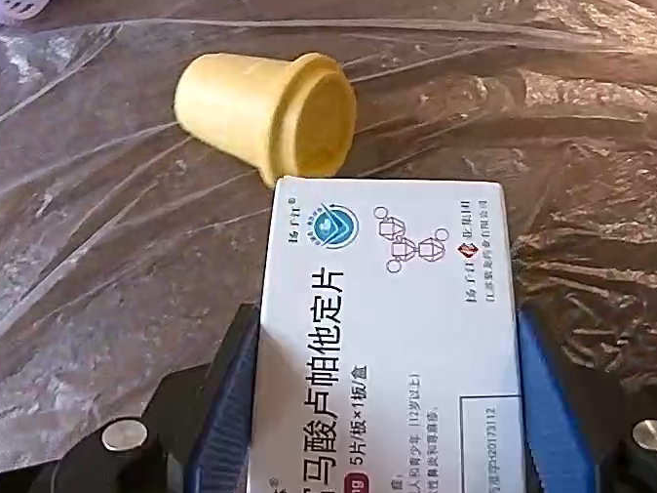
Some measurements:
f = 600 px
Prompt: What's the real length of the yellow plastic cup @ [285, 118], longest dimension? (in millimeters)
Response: 46mm.

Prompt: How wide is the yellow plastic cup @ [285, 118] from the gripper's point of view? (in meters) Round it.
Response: 0.03m.

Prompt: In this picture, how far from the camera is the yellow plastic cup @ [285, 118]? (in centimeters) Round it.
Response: 14cm.

